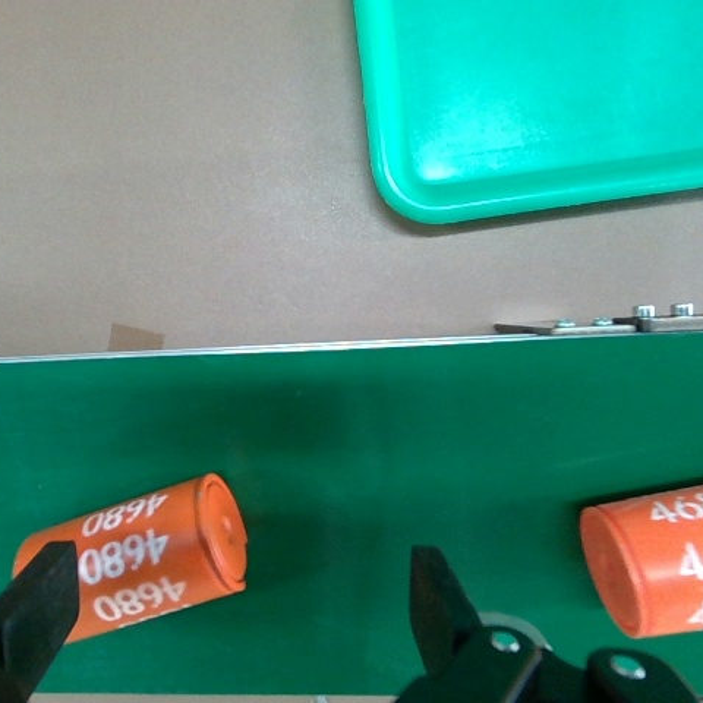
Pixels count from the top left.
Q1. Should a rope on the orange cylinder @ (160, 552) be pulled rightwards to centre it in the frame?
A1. yes

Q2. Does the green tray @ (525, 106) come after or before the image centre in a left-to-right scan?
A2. after

